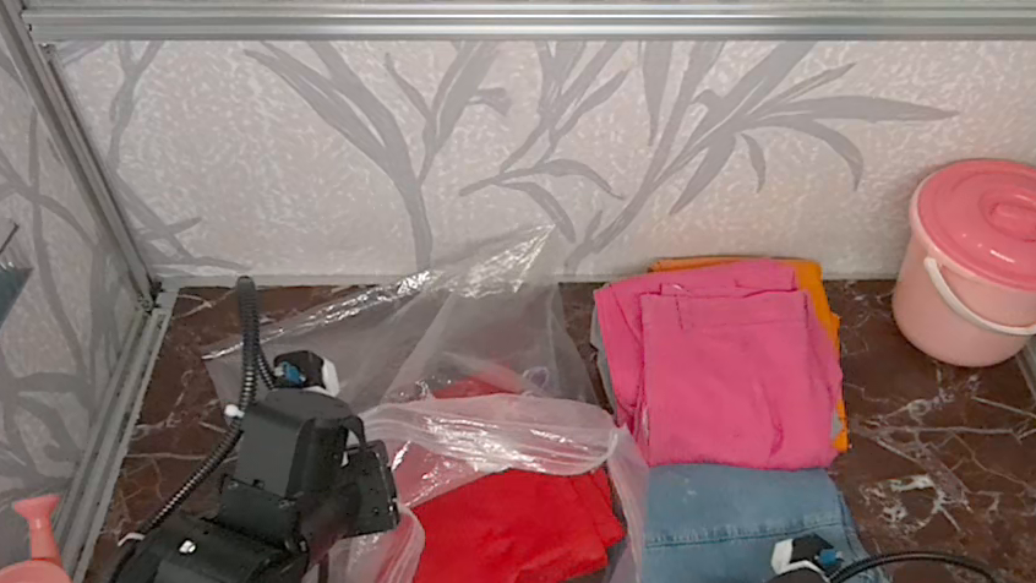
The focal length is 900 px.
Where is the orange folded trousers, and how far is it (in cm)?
(819, 301), 115.2 cm
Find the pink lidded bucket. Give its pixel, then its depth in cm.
(961, 297), 102.3 cm
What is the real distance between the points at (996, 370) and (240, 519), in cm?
95.9
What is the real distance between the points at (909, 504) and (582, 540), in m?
0.391
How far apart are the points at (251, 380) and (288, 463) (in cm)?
5.9
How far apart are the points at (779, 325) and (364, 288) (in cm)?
54.8
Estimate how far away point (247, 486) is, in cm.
56.1
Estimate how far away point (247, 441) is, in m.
0.560
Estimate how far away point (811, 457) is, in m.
1.010
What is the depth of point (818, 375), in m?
1.036
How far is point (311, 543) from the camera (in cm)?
59.3
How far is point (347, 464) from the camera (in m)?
0.681
